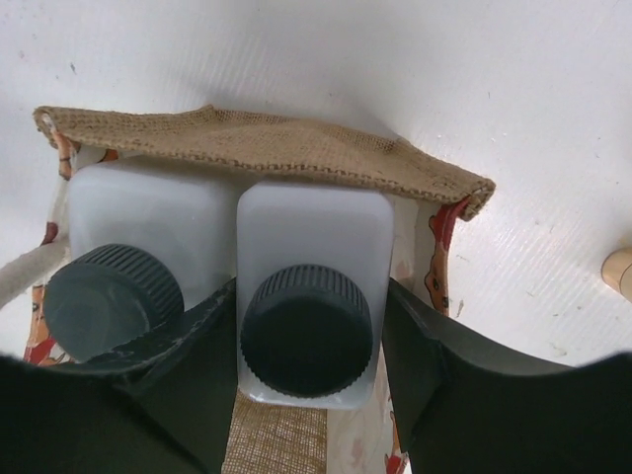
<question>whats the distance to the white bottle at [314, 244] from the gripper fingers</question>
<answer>46 millimetres</answer>
